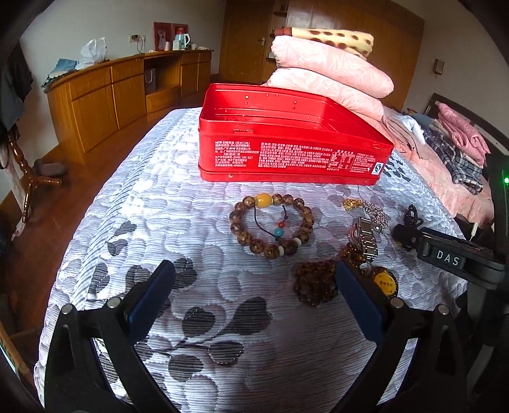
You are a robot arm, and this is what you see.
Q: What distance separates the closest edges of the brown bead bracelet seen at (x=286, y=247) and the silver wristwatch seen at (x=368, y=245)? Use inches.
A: 1.8in.
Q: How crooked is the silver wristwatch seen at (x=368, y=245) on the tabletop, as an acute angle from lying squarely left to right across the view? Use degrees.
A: 78 degrees.
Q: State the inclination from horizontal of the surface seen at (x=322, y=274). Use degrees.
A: 4 degrees.
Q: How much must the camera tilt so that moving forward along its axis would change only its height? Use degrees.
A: 46 degrees.
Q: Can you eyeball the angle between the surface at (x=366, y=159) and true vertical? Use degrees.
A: 1 degree.
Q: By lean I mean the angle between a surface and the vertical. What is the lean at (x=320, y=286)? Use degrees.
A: 62 degrees.
